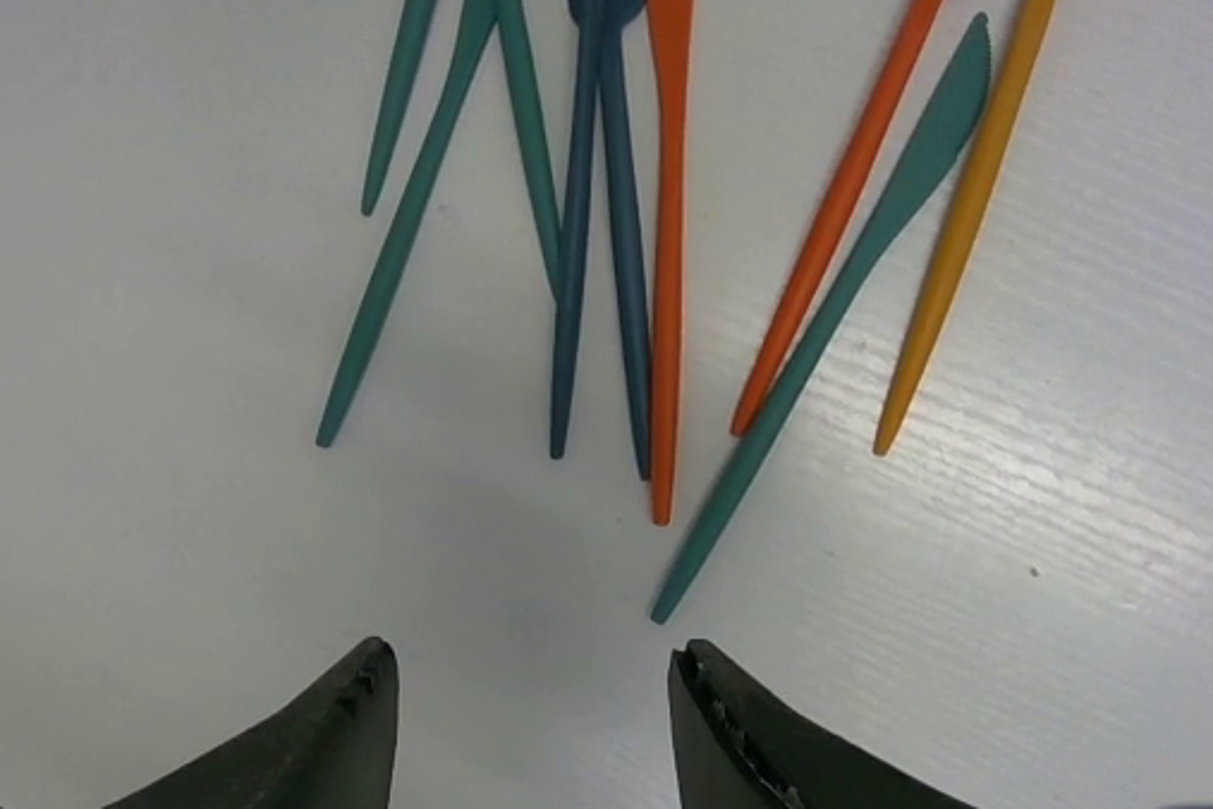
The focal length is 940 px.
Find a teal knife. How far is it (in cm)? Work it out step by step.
Location: (951, 116)
Opposite edges: (678, 604), (989, 46)
Size in pixels = sqrt((989 - 678)**2 + (604 - 46)**2) = 639 px
Actual size ~ 17.5 cm
Distance from the camera = focal length * actual size / size in pixels = 940 * 17.5 / 639 = 25.7 cm
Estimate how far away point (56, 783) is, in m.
0.338
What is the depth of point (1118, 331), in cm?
25.1
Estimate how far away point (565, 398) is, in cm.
28.2
